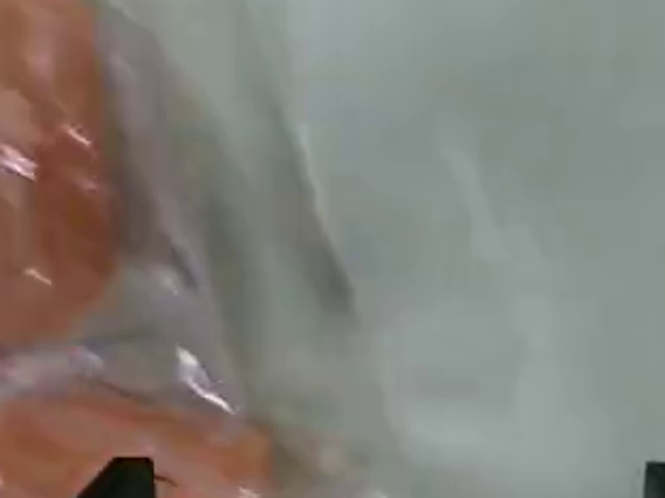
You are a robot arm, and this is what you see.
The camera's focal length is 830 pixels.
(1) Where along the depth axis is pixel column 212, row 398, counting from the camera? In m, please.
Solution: Roughly 0.21 metres from the viewpoint.
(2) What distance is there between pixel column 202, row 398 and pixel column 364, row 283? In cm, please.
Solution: Approximately 6 centimetres.
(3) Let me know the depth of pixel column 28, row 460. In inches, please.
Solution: Close to 8 inches.
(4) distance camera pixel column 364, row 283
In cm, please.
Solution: Depth: 18 centimetres.
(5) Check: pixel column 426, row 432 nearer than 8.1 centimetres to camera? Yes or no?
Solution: no
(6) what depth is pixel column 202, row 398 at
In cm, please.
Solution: Roughly 21 centimetres.
